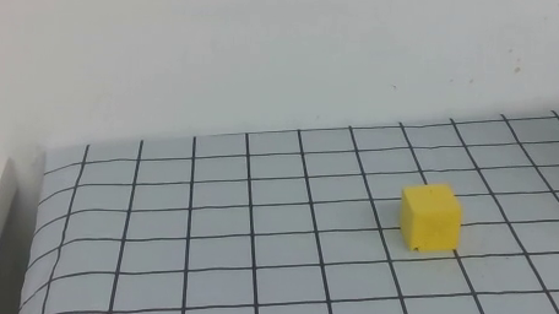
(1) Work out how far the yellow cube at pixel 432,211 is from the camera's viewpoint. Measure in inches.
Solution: Close to 19.4 in.
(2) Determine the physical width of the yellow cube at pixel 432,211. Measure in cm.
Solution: About 4.1 cm.
